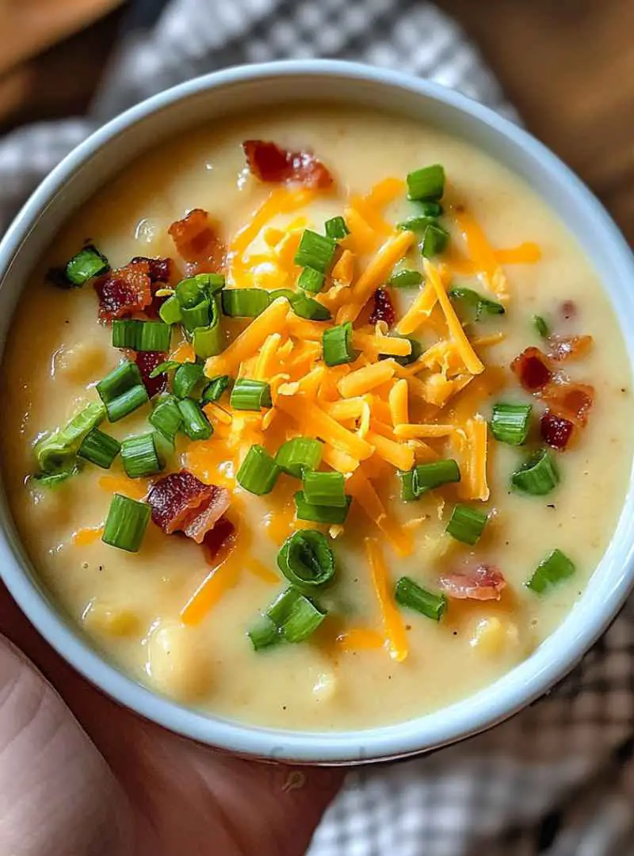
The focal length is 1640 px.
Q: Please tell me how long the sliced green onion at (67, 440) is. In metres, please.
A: Approximately 0.017 metres
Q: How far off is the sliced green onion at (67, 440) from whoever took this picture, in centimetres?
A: Approximately 31.4 centimetres
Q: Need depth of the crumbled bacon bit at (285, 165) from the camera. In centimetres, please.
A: Approximately 33.5 centimetres
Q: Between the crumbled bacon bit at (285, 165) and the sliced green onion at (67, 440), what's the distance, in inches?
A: Approximately 2.9 inches
